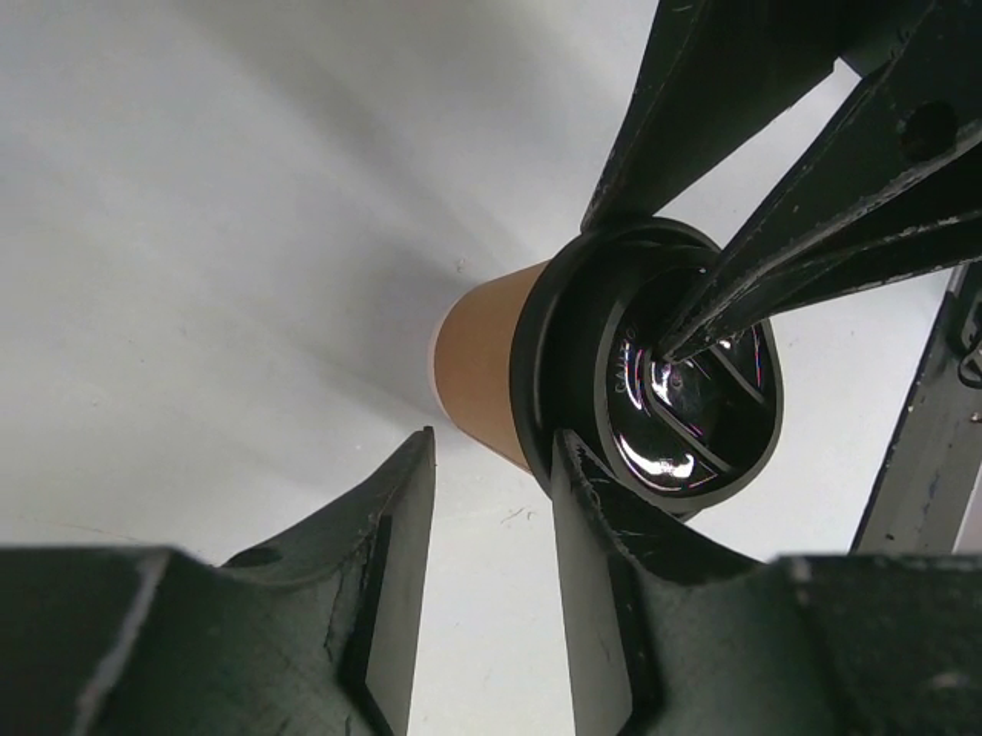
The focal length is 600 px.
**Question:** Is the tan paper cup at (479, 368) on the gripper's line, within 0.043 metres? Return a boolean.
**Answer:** true

